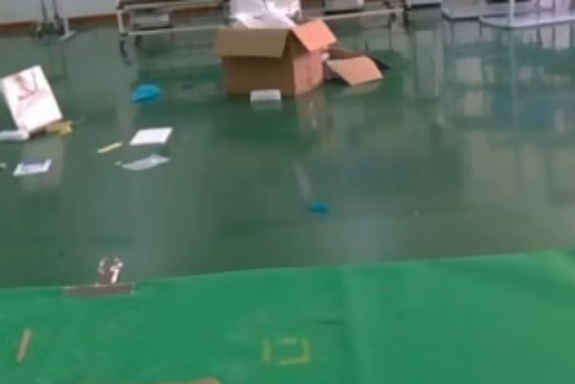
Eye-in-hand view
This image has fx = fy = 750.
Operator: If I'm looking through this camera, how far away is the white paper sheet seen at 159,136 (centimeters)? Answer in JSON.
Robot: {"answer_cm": 400.0}
